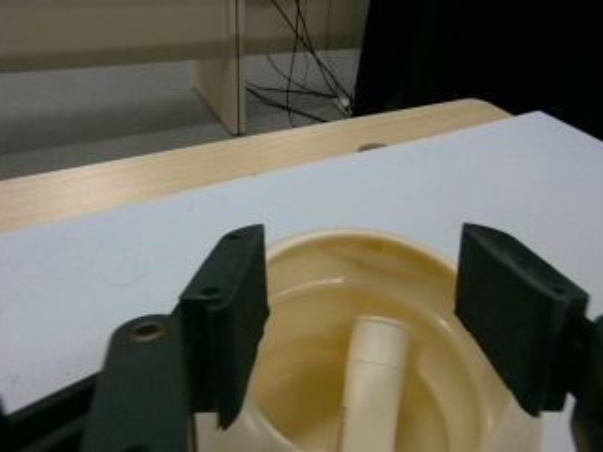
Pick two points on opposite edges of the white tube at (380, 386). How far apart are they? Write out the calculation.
Real span ≈ 2.1 cm
Edges: (345, 381), (401, 389)
Apparent span = sqrt((401 - 345)^2 + (389 - 381)^2) = 57 px
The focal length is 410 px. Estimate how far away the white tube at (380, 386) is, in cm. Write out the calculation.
Distance from the camera = focal length * real span / apparent span = 410 * 2.1 / 57 = 15.1 cm
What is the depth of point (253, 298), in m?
0.085
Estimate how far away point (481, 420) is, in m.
0.135
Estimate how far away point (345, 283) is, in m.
0.162
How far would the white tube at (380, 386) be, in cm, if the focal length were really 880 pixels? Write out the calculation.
Distance from the camera = focal length * real span / apparent span = 880 * 2.1 / 57 = 32.4 cm
